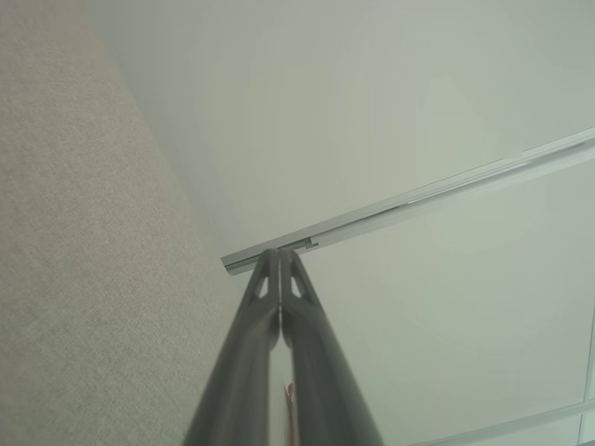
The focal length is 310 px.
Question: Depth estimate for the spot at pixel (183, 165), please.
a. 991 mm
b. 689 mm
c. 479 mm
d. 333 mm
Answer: b

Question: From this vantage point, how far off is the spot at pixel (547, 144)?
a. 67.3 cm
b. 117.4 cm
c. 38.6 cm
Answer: a

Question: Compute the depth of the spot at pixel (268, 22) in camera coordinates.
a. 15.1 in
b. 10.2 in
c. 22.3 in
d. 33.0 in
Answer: c

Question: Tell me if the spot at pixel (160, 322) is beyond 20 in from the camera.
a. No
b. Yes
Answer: a

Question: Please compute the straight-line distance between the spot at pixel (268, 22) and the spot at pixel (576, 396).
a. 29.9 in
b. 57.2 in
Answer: b

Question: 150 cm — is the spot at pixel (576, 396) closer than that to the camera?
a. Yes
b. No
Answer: a

